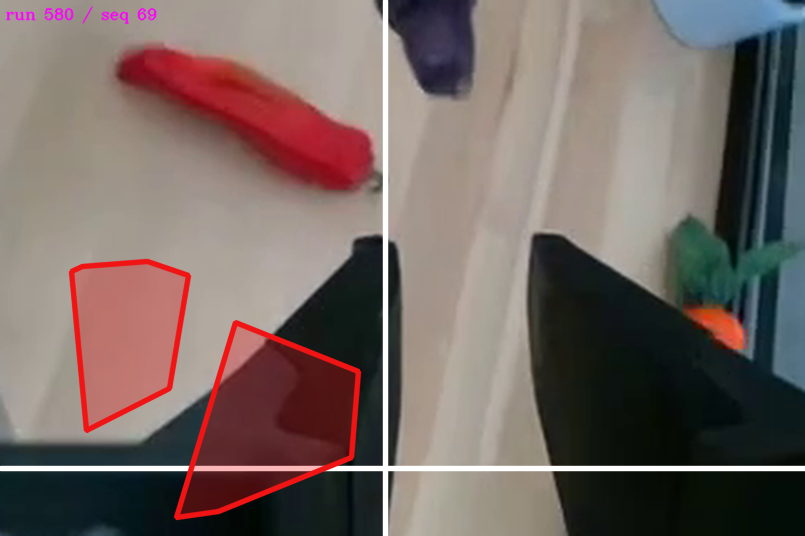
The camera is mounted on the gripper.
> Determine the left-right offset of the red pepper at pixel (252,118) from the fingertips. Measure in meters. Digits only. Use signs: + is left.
0.060
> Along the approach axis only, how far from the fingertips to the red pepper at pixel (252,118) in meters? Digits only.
0.251
